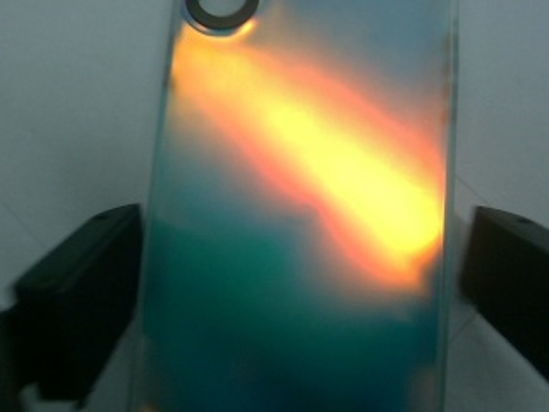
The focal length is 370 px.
Prompt: Say whether pixel (184, 337) is located less than 50 mm from the camera that shot this. Answer yes or no.
Response: no

Prompt: Pixel (347, 91) and the phone near (301, 213): distance? In millimetres, please.
Response: Straight line: 38 mm.

Prompt: Pixel (301, 323) is less than 45 mm from camera, true? Answer yes or no.
Response: no

Prompt: I want to know how far pixel (302, 205) is from pixel (184, 337). In millimetres, please.
Response: Somewhere around 41 mm.

